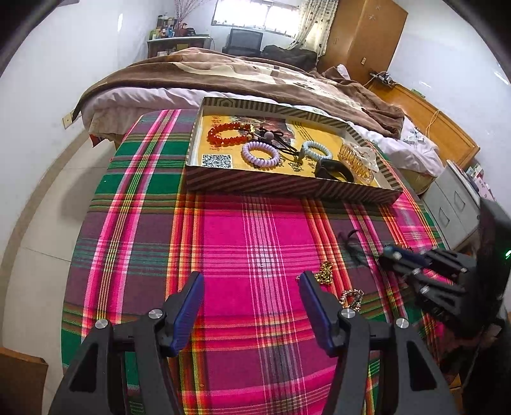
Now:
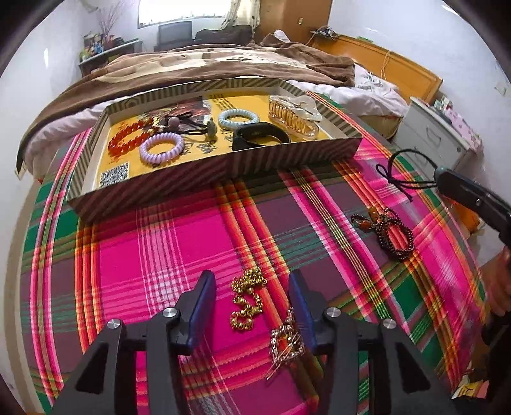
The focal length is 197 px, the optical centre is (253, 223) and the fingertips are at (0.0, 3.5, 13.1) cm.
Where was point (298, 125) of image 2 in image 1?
[361, 170]
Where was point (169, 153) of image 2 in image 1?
[268, 161]
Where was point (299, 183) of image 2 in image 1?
[355, 214]
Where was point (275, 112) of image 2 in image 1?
[344, 154]
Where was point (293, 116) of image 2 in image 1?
[359, 163]
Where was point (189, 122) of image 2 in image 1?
[280, 140]
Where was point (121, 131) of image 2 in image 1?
[219, 125]
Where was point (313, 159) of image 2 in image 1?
[367, 199]
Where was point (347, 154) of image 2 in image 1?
[389, 201]
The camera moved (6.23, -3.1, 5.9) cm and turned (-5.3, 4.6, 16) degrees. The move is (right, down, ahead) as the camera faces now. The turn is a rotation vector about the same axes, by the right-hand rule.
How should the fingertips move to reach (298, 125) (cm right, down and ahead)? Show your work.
In image 1: (361, 170)
Lens distortion: too large to triangulate
Estimated depth ≈ 21.8 cm
Right of the camera ≈ 5.6 cm
Down from the camera ≈ -12.1 cm
Offset = (right, down, depth) - fingertips = (5.6, -12.1, 21.8) - (0.0, 3.5, 13.1) = (5.6, -15.6, 8.7) cm
Would closing now pinch that exact spot? no
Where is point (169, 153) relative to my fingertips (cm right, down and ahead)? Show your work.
In image 1: (268, 161)
Lens distortion: too large to triangulate
Estimated depth ≈ 17.8 cm
Right of the camera ≈ -8.6 cm
Down from the camera ≈ -7.2 cm
Offset = (right, down, depth) - fingertips = (-8.6, -7.2, 17.8) - (0.0, 3.5, 13.1) = (-8.6, -10.7, 4.7) cm
Would closing now pinch that exact spot? no
